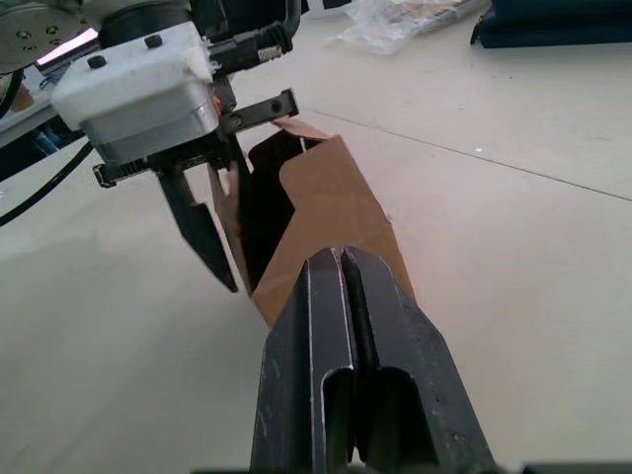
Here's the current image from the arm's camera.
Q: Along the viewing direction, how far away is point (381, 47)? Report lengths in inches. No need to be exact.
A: 20 inches.
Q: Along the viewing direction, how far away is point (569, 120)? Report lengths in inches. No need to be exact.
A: 12 inches.
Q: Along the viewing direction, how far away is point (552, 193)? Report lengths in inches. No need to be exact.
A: 10 inches.
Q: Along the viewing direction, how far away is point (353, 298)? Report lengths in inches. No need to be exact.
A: 3 inches.
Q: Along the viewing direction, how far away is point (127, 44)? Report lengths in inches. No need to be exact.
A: 5 inches.
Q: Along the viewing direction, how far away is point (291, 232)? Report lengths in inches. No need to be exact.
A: 5 inches.
